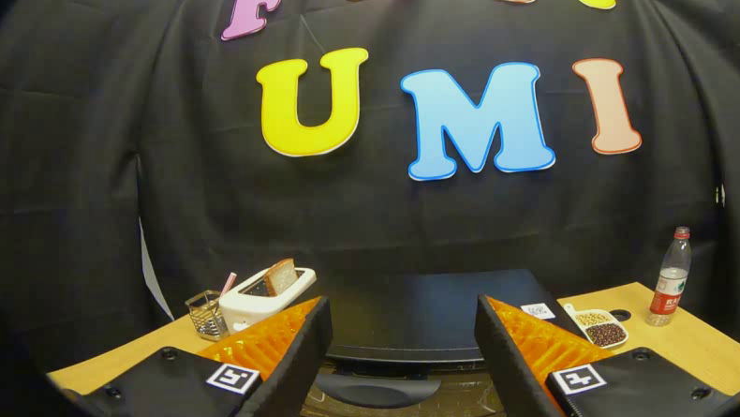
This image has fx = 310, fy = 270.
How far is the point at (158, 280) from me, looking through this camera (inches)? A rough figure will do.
36 inches or so.
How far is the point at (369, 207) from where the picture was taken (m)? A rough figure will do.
Its depth is about 0.73 metres.
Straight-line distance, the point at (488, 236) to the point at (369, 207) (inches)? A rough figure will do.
I'd say 11 inches.
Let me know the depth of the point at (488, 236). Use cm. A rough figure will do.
Around 67 centimetres.
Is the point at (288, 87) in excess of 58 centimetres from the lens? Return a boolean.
True
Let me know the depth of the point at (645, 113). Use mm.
534 millimetres.
